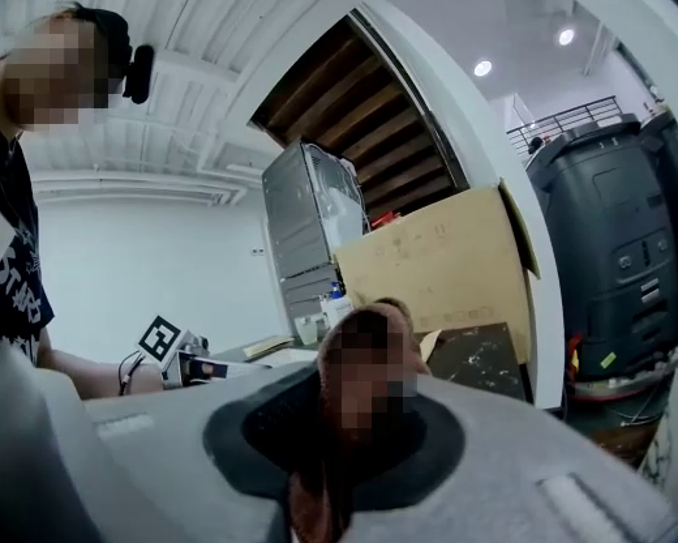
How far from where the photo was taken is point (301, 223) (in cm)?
115.2

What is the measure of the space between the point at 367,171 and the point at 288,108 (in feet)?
3.40

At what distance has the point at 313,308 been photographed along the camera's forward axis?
115.6 cm

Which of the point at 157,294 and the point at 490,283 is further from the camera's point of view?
the point at 157,294

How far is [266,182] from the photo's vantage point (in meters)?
1.34

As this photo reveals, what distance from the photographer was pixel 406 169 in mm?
1977

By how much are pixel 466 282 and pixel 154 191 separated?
297.0 cm

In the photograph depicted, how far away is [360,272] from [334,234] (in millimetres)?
482

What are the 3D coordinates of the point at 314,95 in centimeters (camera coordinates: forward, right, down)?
(142.3, -21.0, -159.5)

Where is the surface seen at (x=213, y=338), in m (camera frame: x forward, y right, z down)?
(2.077, -1.512, 0.822)

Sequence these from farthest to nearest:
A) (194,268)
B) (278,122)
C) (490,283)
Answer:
(194,268) > (278,122) > (490,283)

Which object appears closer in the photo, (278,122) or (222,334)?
(278,122)

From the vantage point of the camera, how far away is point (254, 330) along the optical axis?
251.9 cm

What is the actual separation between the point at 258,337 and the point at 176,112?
9.118ft

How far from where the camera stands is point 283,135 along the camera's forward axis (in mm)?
1778

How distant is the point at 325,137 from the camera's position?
69.45 inches

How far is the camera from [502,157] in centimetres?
48.0
